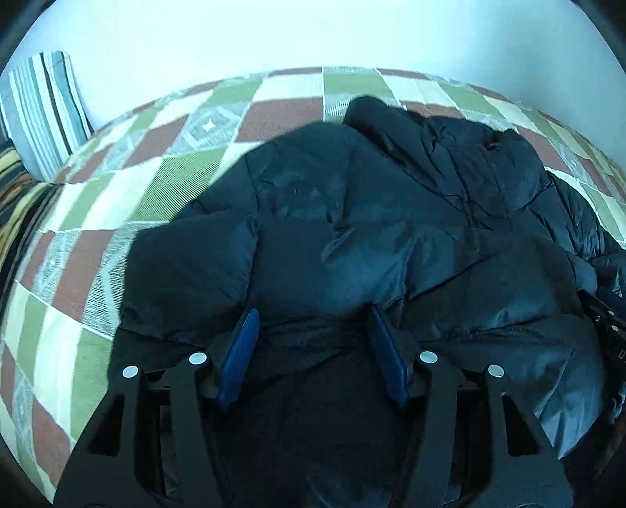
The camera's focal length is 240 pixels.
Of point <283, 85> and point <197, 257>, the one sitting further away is point <283, 85>.
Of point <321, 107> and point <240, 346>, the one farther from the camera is point <321, 107>.
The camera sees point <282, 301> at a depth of 11.5 cm.
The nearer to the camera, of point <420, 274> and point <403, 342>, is point <403, 342>.
